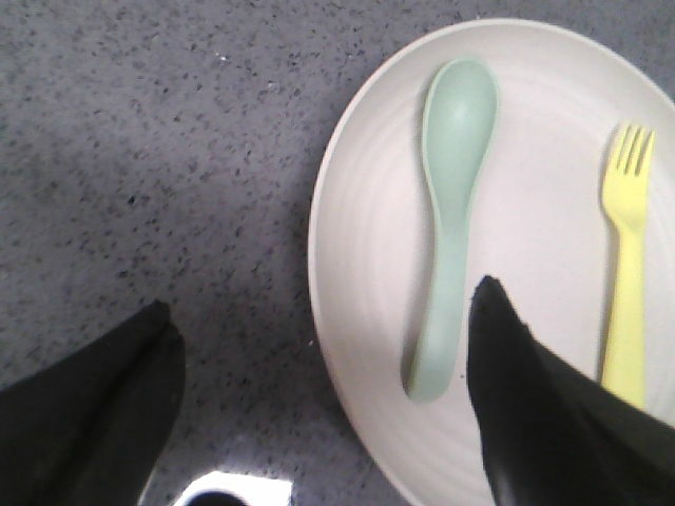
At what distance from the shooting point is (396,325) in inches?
8.78

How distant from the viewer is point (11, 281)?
0.182 m

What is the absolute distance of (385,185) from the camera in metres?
0.231

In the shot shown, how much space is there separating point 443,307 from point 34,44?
195 mm

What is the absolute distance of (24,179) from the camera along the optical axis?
19.2 cm

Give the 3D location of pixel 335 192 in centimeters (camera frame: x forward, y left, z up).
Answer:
(20.3, 0.1, 1.5)

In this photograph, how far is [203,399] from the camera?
19.3 centimetres

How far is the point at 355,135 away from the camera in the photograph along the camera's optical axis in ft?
0.691

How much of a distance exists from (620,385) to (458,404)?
0.264ft

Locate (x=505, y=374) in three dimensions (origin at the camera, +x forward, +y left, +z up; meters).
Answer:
(0.093, -0.030, -0.026)

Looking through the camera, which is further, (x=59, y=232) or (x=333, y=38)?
(x=333, y=38)

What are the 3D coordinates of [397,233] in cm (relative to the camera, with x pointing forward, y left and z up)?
(23.2, -2.6, -0.2)

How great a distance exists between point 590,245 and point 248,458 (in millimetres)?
192

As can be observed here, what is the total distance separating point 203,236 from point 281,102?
0.232 ft

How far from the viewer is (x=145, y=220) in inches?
7.94

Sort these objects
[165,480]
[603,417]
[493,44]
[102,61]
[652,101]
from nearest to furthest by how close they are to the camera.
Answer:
[603,417], [165,480], [102,61], [493,44], [652,101]

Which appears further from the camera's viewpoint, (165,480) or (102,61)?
(102,61)

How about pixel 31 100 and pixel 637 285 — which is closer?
pixel 31 100

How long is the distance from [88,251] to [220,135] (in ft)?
0.229

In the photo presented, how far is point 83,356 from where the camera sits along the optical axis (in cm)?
8.4

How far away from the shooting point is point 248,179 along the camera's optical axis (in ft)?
0.718

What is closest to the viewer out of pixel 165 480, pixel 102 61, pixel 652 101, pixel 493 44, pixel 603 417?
pixel 603 417

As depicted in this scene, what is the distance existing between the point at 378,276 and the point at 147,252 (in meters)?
0.094
